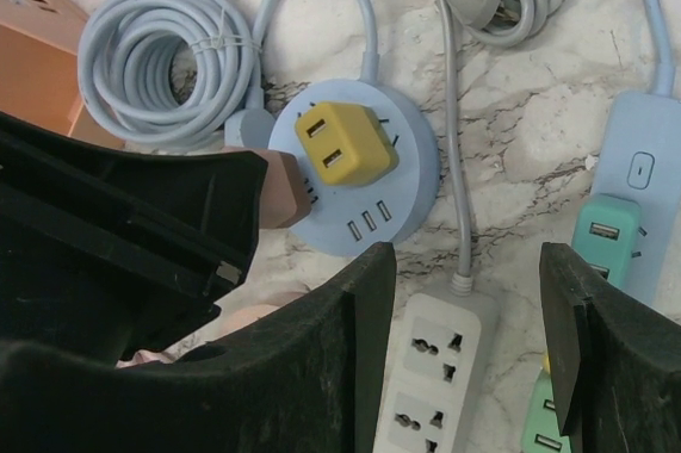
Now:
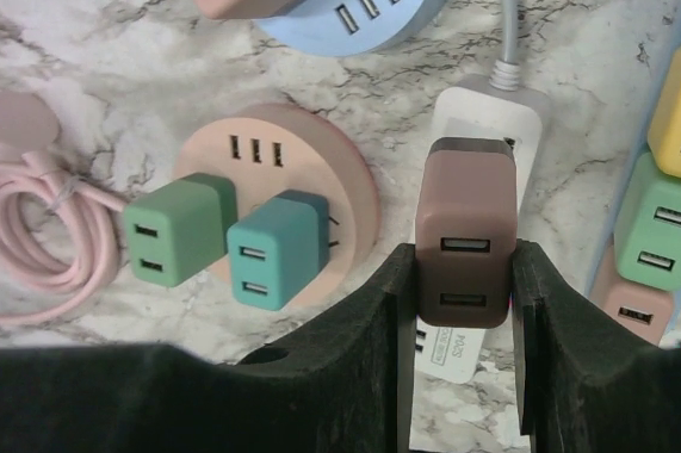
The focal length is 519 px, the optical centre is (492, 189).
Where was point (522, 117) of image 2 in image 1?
[468, 318]
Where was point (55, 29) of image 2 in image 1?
hidden
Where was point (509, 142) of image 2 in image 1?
[458, 337]
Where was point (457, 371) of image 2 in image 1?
out of view
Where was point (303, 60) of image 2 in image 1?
[320, 261]
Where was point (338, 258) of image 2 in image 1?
hidden
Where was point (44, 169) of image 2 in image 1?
hidden
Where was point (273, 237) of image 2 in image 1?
hidden
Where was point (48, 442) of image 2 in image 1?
on the gripper
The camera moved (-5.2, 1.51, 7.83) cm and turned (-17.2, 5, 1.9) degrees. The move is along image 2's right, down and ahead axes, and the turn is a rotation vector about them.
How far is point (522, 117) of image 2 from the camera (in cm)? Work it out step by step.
Same point in image 1: (468, 318)
Lens distortion: small
With the camera's turn undone = (468, 318) rotated by (17.2, -5, -1.9) degrees = (425, 161)
Disparity in x = 425 - 522 = -97 px
Pixels from centre = 425 - 492 = -67 px
Depth = (focal length × move right - pixels from centre × move ahead) / disparity = (519 × (-5.2) - (-67) × 7.83) / (-97) = (-2698.8 - (-524.61)) / (-97) = -2174.19 / (-97) = 22.4 cm
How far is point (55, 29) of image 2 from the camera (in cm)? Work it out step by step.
Same point in image 1: hidden, so can't triangulate
Estimated depth ≈ 29.0 cm
